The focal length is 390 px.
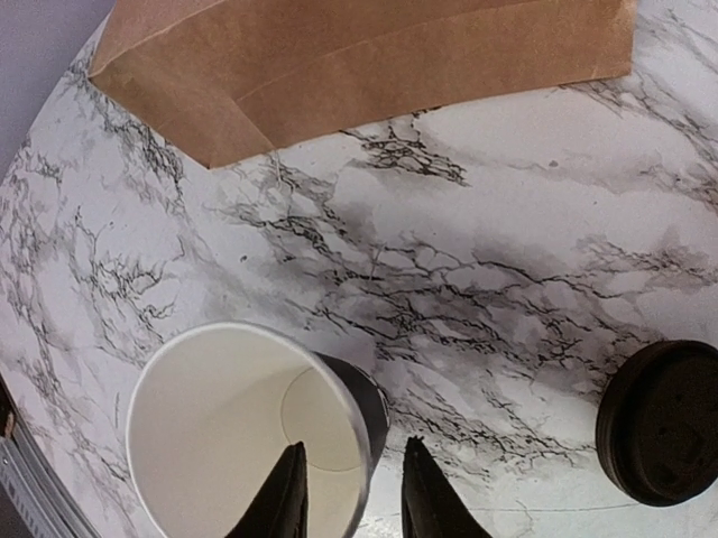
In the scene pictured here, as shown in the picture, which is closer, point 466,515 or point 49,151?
point 466,515

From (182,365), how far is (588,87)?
0.911 ft

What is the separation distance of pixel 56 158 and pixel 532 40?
470 mm

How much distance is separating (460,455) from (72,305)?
1.072ft

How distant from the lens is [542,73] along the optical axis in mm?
202

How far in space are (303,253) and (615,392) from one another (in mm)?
192

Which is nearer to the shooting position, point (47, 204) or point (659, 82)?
point (659, 82)

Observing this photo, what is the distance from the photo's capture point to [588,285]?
184 mm

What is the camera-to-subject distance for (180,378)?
0.408 feet

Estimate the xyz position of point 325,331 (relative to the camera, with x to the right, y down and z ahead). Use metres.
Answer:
(-0.013, 0.037, 0.217)

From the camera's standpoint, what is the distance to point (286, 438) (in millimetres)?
187

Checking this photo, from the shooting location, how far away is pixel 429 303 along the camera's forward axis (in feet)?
0.675

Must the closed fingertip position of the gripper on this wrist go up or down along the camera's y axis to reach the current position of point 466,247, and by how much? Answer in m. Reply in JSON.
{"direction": "up", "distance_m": 0.062}

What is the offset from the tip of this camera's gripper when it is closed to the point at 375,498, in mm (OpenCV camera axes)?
(13, 78, 95)

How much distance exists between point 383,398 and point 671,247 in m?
0.192

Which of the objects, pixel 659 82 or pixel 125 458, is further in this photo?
pixel 125 458

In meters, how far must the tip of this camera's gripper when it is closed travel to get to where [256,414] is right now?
0.093

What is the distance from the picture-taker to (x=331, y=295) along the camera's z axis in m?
0.221

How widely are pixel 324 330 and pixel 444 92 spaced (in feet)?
0.524

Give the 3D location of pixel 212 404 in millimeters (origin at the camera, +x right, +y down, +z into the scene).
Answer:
(-56, 56, 144)

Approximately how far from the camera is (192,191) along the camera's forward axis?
0.267m

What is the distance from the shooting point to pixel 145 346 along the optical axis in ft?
0.818

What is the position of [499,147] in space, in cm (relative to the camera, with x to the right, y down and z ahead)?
(9.0, -7.1, 21.4)

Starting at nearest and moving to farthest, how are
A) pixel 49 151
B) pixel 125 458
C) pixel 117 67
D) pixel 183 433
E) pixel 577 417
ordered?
pixel 183 433 < pixel 117 67 < pixel 577 417 < pixel 125 458 < pixel 49 151

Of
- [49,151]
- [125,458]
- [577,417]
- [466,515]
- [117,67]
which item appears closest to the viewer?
[466,515]

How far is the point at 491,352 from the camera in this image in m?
0.191

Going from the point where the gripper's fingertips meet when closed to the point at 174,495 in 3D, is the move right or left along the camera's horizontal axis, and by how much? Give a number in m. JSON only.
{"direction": "left", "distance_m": 0.065}
